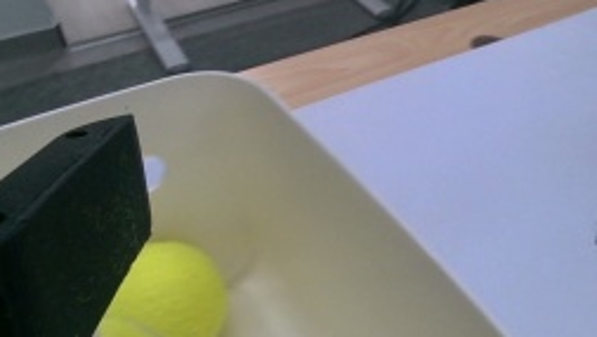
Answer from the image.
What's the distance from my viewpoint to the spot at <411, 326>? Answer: around 19.8 cm
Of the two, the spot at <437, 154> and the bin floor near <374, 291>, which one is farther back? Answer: the spot at <437, 154>
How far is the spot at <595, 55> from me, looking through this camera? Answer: around 53.1 cm
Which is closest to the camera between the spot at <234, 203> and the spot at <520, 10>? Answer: the spot at <234, 203>
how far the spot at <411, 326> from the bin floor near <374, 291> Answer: around 2.4 cm
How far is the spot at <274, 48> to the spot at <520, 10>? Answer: around 118.9 cm
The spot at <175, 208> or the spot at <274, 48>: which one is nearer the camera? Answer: the spot at <175, 208>
